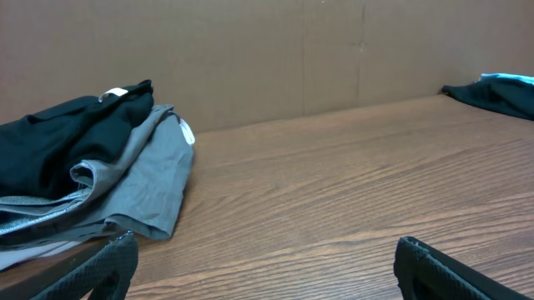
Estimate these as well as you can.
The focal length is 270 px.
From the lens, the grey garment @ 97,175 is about 27.9 cm away.
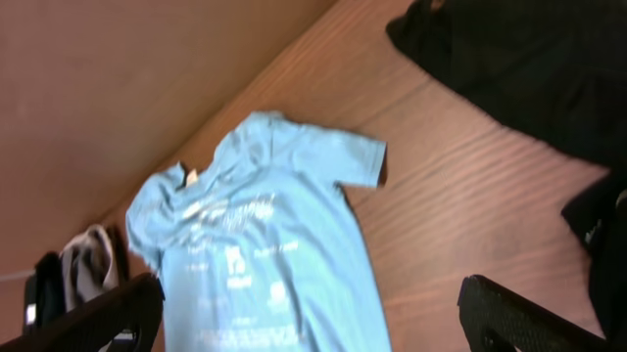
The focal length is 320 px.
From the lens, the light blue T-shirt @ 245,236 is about 50.9 cm away.
